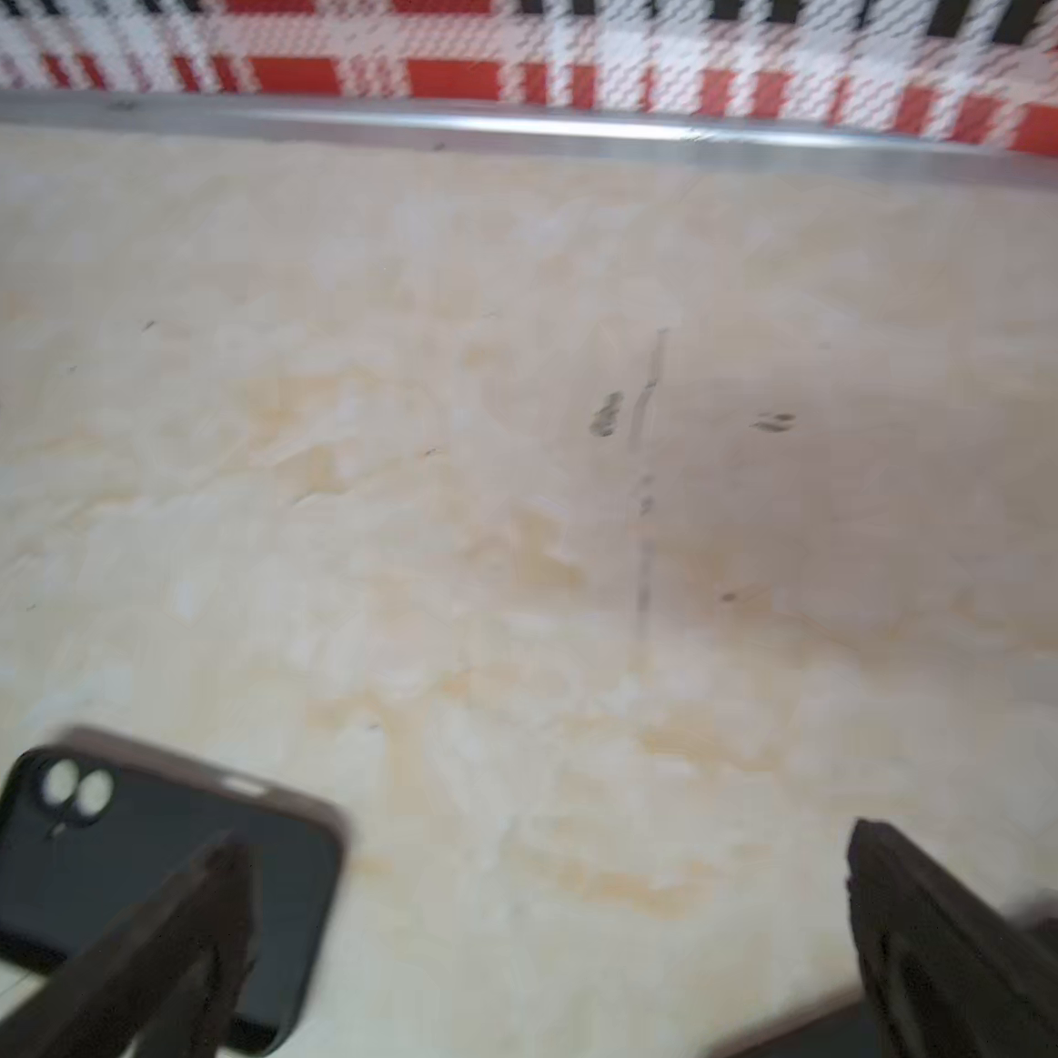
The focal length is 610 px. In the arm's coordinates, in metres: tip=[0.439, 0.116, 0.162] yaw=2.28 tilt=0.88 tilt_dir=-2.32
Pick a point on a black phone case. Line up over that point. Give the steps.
Black phone case: pixel (63, 870)
Going straight down, the gripper lands at: (601, 840)
Gap right in the picture ≈ -0.222 m
Gap up in the picture ≈ -0.008 m
Picture right, in the arm's axes = (cos(yaw), sin(yaw)) = (cos(2.28), sin(2.28)) = (-0.651, 0.759)
Picture up, in the arm's axes = (-sin(yaw), cos(yaw)) = (-0.759, -0.651)
Move = gap right × picture right + gap up × picture up = -0.222 × (-0.651, 0.759) + (-0.008) × (-0.759, -0.651) = (0.151, -0.163) m
New position = tip + move = (0.439, 0.116) + (0.151, -0.163) = (0.590, -0.047) m
Distance to move = √(0.151² + (-0.163)²) = 0.222 m
Lined up to begin with (within 0.02 m)? 0.222 ≥ 0.02, so no
